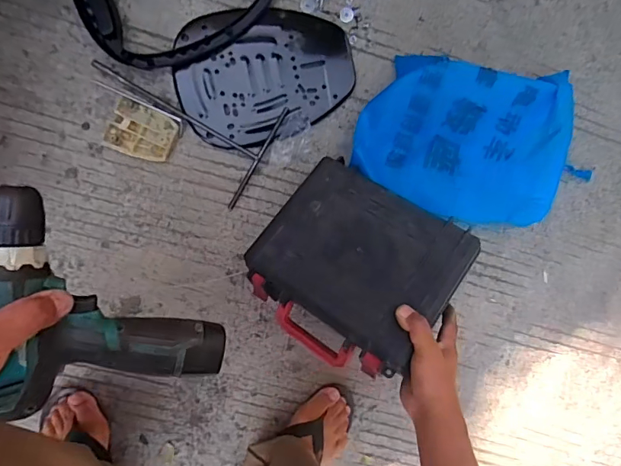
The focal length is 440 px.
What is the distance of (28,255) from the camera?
0.37 m

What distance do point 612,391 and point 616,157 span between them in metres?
0.47

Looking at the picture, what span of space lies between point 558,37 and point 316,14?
1.442 feet

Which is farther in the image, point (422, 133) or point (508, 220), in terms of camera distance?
point (508, 220)

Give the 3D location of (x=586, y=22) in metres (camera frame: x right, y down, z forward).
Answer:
(0.507, -0.386, 0.761)

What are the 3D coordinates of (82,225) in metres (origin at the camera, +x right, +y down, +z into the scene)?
(-0.374, -0.013, 0.753)

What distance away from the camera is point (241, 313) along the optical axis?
786 mm

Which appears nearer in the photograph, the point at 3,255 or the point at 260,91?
the point at 3,255

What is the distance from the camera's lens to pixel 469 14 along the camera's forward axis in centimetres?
75.5

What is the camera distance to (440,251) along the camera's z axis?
56.9 cm

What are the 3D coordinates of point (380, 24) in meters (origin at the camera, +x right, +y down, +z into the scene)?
(0.124, -0.364, 0.751)

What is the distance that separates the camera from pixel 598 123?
0.78 meters

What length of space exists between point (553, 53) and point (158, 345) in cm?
80.5

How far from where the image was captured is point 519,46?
76.6 centimetres

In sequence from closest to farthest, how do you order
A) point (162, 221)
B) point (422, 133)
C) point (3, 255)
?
1. point (3, 255)
2. point (422, 133)
3. point (162, 221)

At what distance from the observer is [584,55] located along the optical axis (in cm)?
77.1

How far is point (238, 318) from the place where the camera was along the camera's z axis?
0.79 metres

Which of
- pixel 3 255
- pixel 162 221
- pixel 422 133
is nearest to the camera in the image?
pixel 3 255

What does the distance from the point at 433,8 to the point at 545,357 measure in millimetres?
693

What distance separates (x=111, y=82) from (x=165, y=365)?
0.52 meters

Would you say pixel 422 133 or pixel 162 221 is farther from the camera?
pixel 162 221

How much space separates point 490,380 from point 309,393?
35.5 cm

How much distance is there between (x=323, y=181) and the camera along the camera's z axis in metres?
0.65
